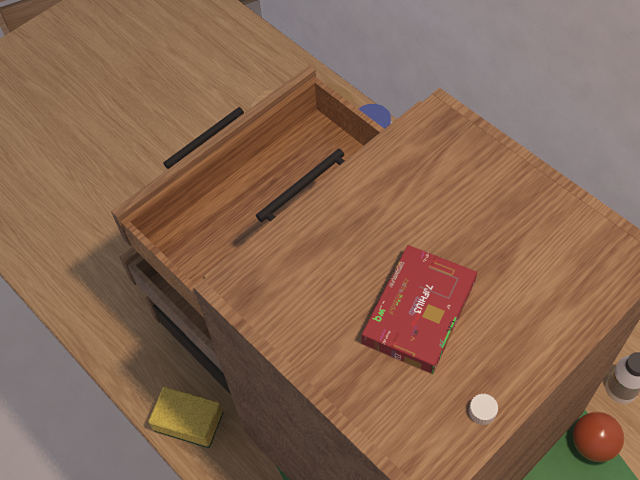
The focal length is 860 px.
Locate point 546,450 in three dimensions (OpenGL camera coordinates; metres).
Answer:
(0.302, -0.281, -1.147)

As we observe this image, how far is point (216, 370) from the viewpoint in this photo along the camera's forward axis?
1.203 meters

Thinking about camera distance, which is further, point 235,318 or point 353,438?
point 235,318

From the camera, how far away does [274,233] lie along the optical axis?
0.888 meters

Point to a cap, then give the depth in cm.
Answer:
(483, 409), 76.6 cm

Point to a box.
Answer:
(419, 309)

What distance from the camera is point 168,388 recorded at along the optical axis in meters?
1.225

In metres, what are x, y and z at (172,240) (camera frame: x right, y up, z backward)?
(-0.184, -0.001, -1.084)

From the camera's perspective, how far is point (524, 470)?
3.611 ft

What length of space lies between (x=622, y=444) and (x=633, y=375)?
0.093 meters

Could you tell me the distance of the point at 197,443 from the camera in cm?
121.2

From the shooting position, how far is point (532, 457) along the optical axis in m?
1.070

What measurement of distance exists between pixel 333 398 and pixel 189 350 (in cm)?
52.4

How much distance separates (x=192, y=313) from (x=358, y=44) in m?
0.939

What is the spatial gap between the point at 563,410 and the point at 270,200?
441 mm

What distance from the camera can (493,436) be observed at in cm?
76.5

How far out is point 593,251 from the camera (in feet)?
2.821

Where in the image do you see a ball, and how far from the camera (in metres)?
(598, 436), 1.133 metres

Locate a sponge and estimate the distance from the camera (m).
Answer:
(186,417), 1.200 m

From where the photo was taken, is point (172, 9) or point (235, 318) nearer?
point (235, 318)

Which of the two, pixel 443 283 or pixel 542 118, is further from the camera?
pixel 542 118
